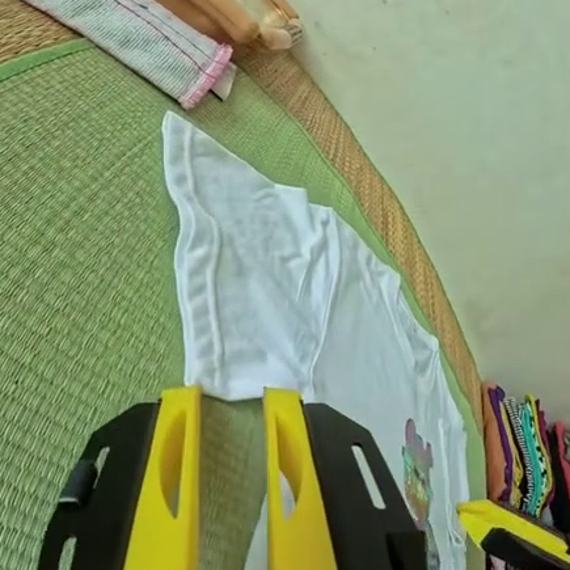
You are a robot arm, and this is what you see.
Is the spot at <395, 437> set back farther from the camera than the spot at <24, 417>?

Yes

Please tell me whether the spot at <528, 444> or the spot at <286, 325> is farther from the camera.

The spot at <528, 444>

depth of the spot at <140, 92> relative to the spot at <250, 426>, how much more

Approx. 2.2 inches

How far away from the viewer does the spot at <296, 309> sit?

Approx. 12.8 inches

